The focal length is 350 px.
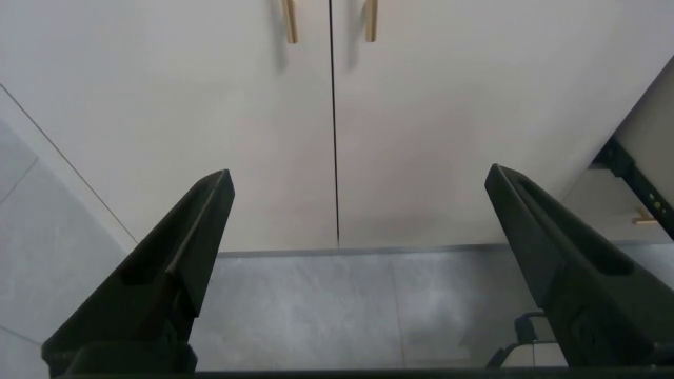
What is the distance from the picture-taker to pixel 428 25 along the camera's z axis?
13.96 inches

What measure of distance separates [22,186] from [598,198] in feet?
2.924

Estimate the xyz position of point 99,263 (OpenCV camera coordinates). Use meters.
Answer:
(-0.415, 0.125, 0.594)

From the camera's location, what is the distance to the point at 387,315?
68.9cm

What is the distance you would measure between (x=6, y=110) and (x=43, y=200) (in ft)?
0.442

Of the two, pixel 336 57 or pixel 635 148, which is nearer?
pixel 336 57

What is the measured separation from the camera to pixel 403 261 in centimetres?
77.0

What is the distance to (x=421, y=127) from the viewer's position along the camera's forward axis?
0.457m

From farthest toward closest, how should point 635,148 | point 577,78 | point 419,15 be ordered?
point 635,148
point 577,78
point 419,15

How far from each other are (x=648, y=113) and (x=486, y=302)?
1.435ft

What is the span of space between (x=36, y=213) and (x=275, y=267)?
0.421m

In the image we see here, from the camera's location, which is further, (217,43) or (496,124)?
(496,124)

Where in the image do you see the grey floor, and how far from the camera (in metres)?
(315, 305), 0.698 metres

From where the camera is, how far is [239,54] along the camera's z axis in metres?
0.370

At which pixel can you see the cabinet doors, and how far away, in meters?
(442, 125), 0.457 meters

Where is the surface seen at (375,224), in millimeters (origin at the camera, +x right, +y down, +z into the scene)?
(72, 57, 620)

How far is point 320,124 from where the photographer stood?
0.447m

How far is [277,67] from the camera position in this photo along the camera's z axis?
15.13 inches

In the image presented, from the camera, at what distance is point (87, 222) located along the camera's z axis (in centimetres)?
56.6
